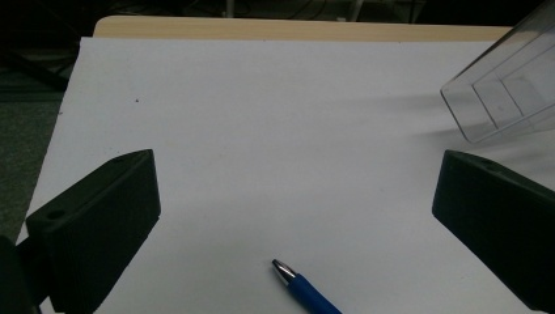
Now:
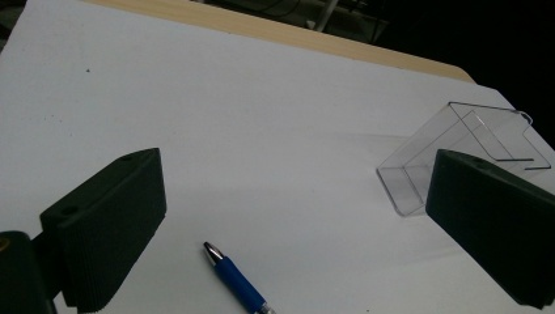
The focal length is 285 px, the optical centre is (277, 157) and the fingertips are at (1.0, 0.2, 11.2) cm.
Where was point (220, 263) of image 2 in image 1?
[293, 282]
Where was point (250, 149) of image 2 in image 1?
[304, 153]
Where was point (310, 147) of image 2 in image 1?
[369, 142]
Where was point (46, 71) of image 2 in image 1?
[101, 107]
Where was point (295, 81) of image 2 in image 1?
[339, 76]
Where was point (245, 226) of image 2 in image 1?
[313, 238]
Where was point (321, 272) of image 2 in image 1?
[408, 283]
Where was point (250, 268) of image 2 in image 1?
[326, 284]
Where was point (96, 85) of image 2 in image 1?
[145, 113]
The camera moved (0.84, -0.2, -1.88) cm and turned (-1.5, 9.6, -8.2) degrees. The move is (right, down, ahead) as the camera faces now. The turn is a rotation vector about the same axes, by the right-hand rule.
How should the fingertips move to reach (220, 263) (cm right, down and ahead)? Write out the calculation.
Same point in image 1: (293, 282)
Lens distortion: small
With the camera's turn undone = (293, 282) rotated by (1.5, -9.6, 8.2) degrees = (228, 272)
Parallax in y = 272 − 263 = 9 px, too small to triangulate
Depth by eye ≈ 18.9 cm
Right of the camera = (x − centre x) × depth / focal length = (220 − 277) × 18.9 / 285 = -3.8 cm
Down from the camera = (y − centre y) × depth / focal length = (263 − 157) × 18.9 / 285 = 7.0 cm
Offset = (right, down, depth) − fingertips = (-3.8, 7.0, 18.9) − (1.0, 0.2, 11.2) = (-4.8, 6.8, 7.7) cm
Between the fingers? no
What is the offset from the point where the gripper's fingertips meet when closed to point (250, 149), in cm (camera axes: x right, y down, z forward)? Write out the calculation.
Same point in image 1: (304, 153)
Lens distortion: small
With the camera's turn undone = (304, 153) rotated by (1.5, -9.6, 8.2) degrees = (257, 146)
Parallax in x = 257 − 250 = 7 px, too small to triangulate
Depth by eye ≈ 26.6 cm
Right of the camera = (x − centre x) × depth / focal length = (250 − 277) × 26.6 / 285 = -2.5 cm
Down from the camera = (y − centre y) × depth / focal length = (149 − 157) × 26.6 / 285 = -0.7 cm
Offset = (right, down, depth) − fingertips = (-2.5, -0.7, 26.6) − (1.0, 0.2, 11.2) = (-3.5, -0.9, 15.4) cm
Between the fingers? no
